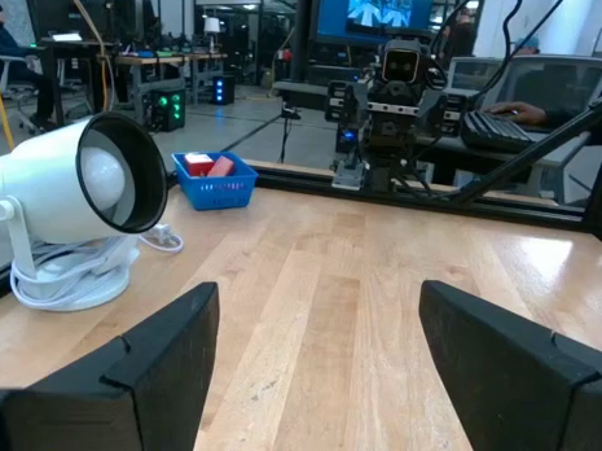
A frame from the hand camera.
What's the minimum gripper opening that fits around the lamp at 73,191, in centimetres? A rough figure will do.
15 centimetres
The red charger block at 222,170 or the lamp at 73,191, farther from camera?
The red charger block
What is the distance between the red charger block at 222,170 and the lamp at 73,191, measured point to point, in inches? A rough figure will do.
15 inches
